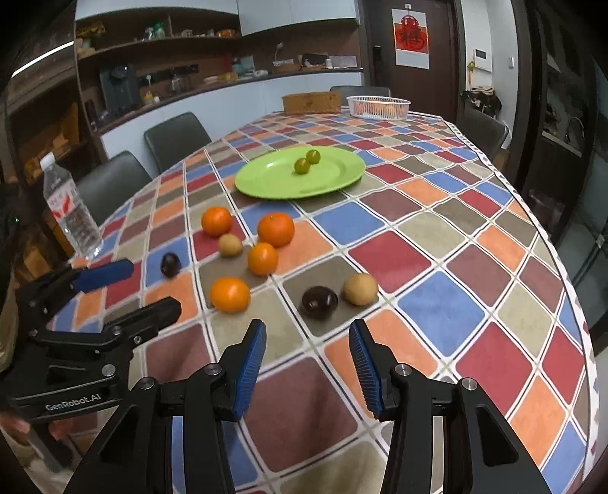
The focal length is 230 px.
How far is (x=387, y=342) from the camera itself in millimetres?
165

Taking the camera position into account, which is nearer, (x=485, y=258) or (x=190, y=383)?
(x=190, y=383)

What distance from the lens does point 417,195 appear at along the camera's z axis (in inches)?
12.20

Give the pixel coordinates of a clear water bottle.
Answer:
[72, 209]

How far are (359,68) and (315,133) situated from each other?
1619mm

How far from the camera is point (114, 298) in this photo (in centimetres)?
22.4

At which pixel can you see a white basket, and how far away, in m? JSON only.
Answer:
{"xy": [378, 106], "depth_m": 0.692}

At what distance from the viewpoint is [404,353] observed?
155 mm

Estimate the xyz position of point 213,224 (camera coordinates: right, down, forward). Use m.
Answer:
(-0.112, -0.045, 0.263)

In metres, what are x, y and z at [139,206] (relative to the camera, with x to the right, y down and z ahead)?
(-0.376, -0.124, 0.414)

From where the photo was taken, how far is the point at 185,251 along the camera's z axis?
0.27 meters

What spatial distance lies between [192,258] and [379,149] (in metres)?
0.44

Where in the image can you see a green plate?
(334, 179)

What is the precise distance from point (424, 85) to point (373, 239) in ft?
7.76

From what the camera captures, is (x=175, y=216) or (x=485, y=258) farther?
(x=175, y=216)

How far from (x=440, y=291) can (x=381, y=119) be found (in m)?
0.77

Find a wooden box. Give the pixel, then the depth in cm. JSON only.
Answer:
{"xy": [312, 103], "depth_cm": 83.9}

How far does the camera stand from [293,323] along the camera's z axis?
0.19m

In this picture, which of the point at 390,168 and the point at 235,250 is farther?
the point at 390,168

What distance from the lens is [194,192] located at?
0.40 m

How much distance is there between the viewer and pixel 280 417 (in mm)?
132
